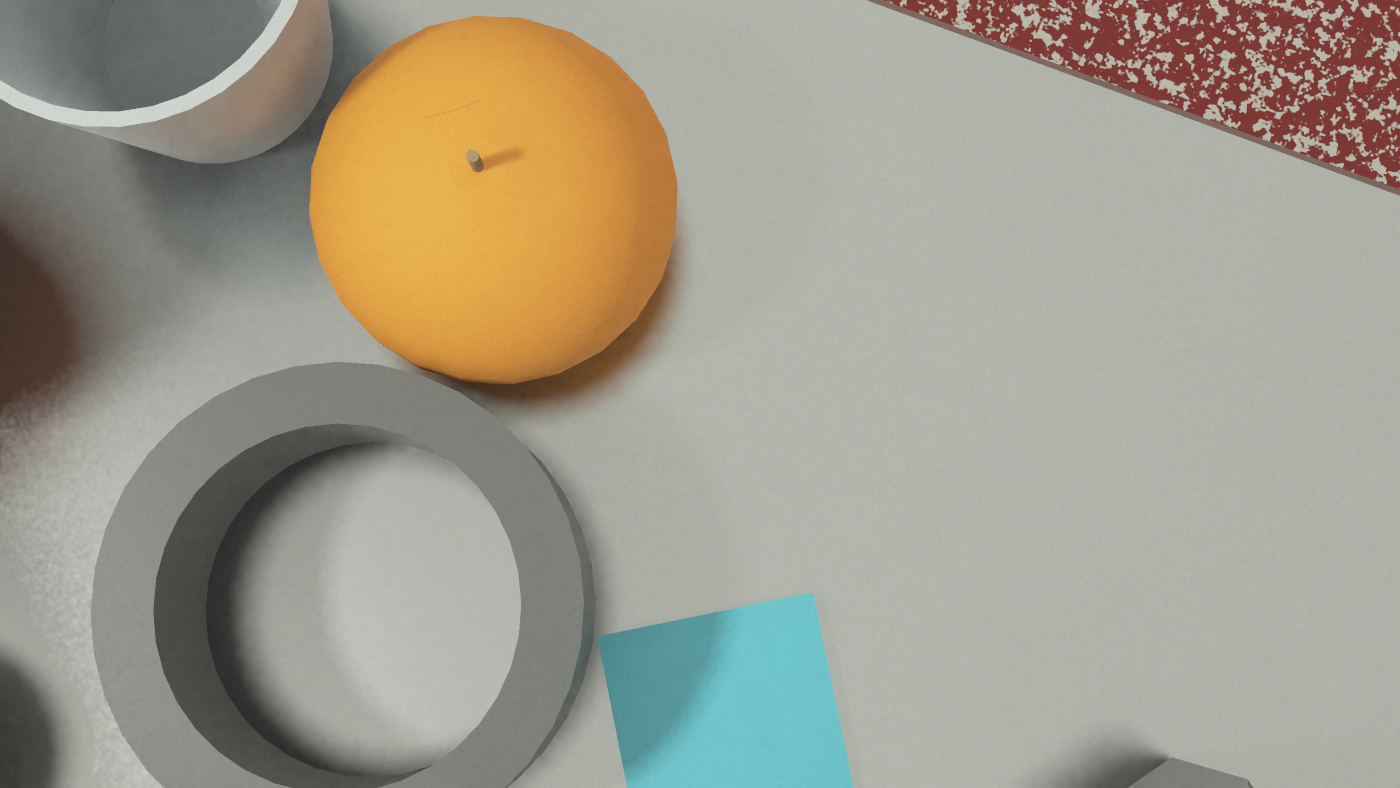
> Pixel (609, 608) is how far from the camera?
(A) 15 cm (B) 23 cm (C) 51 cm (D) 34 cm
C
> how far pixel (609, 608) from pixel (466, 329)
(A) 33 cm (B) 64 cm (C) 17 cm (D) 9 cm
D
> How far is pixel (346, 31) located from pixel (213, 165)?
(A) 2 cm (B) 4 cm
B
> distance camera pixel (346, 31)
(A) 52 cm (B) 30 cm
A
> Pixel (213, 165) is how far from the camera?
(A) 52 cm (B) 25 cm (C) 106 cm (D) 12 cm
A
> I need to know if pixel (308, 406) is closer than 30 cm to the camera.
(A) No (B) Yes
A
> How far away from the viewer does pixel (1218, 203) sit?
(A) 51 cm (B) 11 cm (C) 5 cm (D) 24 cm
A
